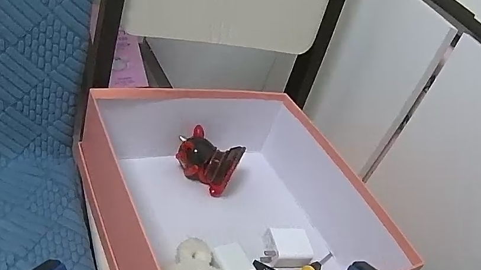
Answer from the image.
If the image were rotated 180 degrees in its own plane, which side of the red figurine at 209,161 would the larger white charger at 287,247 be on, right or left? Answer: left
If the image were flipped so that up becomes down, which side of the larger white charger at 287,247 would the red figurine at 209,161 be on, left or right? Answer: left
